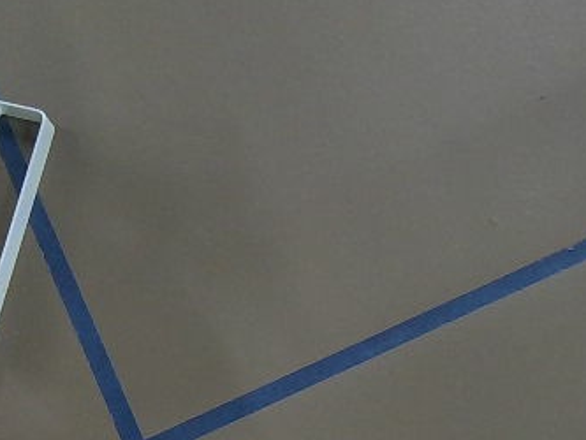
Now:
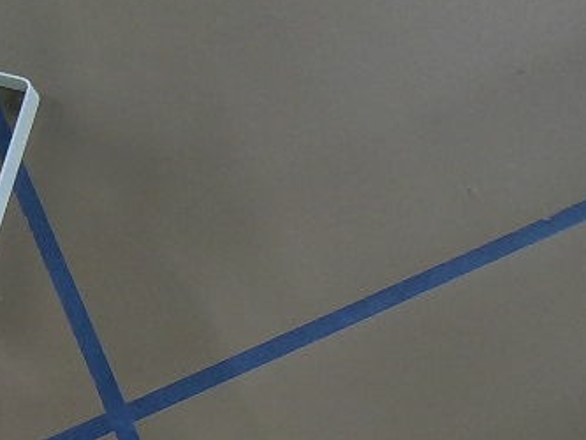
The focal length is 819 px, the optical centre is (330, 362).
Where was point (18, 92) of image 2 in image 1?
[33, 123]
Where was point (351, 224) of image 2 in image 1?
[370, 255]
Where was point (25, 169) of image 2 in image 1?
[40, 202]
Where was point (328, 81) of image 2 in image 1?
[346, 109]
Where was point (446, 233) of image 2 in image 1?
[467, 263]
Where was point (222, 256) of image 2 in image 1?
[240, 288]
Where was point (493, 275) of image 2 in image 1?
[516, 306]
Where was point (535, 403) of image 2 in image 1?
[560, 437]
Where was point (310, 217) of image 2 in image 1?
[329, 248]
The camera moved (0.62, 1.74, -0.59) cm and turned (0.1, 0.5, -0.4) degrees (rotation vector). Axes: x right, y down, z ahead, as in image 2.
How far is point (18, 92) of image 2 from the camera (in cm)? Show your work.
In image 1: (33, 123)
Lens distortion: small
Without the rotation = (33, 123) rotated by (-0.1, -0.5, 0.4) degrees = (27, 122)
Shift in y = 122 - 92 = 30 px
Pixels from centre = 122 - 362 = -240 px
Depth = (focal length × move down - pixels from centre × move ahead) / shift = (819 × 1.74 - (-240) × (-0.59)) / 30 = (1425.06 - 141.6) / 30 = 1283.46 / 30 = 42.8 cm
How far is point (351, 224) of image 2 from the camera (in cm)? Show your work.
In image 1: (370, 255)
Lens distortion: small
Without the rotation = (370, 255) rotated by (-0.1, -0.5, 0.4) degrees = (364, 257)
Shift in y = 257 - 224 = 33 px
Pixels from centre = 257 - 362 = -105 px
Depth = (focal length × move down - pixels from centre × move ahead) / shift = (819 × 1.74 - (-105) × (-0.59)) / 33 = (1425.06 - 61.95) / 33 = 1363.11 / 33 = 41.3 cm
